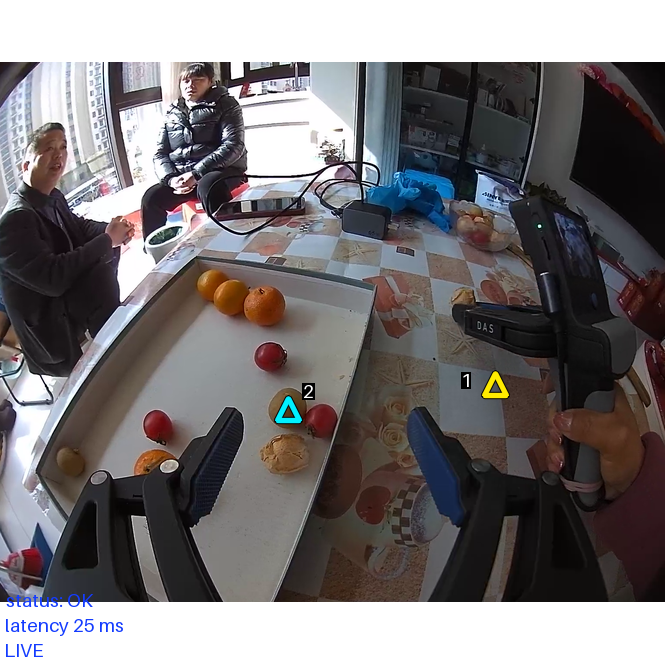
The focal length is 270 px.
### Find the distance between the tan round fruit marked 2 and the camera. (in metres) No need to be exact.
0.17 m

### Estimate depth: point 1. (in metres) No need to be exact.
0.21 m

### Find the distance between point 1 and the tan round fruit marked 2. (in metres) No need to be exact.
0.18 m

